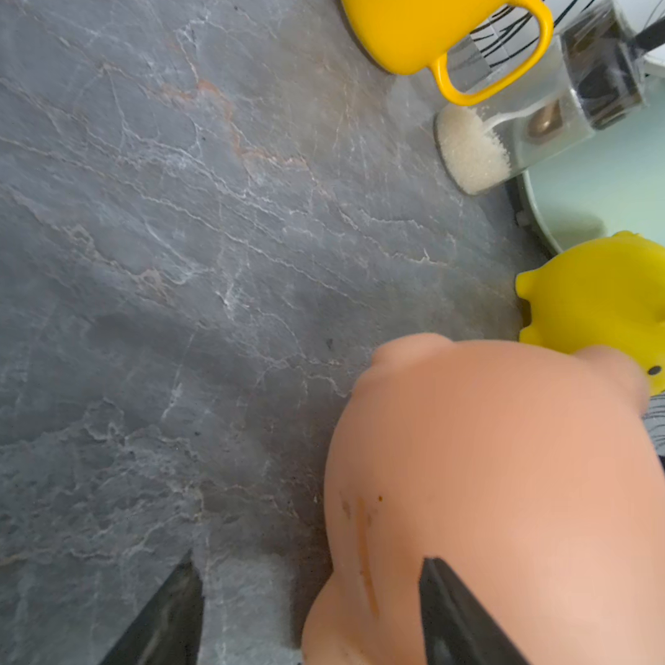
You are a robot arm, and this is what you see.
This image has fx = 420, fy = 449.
Suppose a leash fixed at the camera lets a toy go as far as the pink piggy bank near (493, 466) at most. Could the toy get to the yellow piggy bank near (613, 295)?
Answer: No.
Of the two sideways gaps around the yellow piggy bank near (613, 295), is the gap to the left border the smaller one?
Answer: No.
Would a camera move just long enough to touch the pink piggy bank near (493, 466) be too short to touch the yellow piggy bank near (613, 295)?
Answer: Yes.
If the yellow piggy bank near (613, 295) were turned to face the pink piggy bank near (493, 466), would it be facing to the left or right in the photo?
Answer: Left.
If the gripper is at the image centre, which way, left or right, must it move in the image to get away from the pink piggy bank near (493, 466)?
Answer: Left.
If the photo is cropped starting at the lower edge, would the yellow piggy bank near (613, 295) be removed before the pink piggy bank near (493, 466)?
Answer: No.
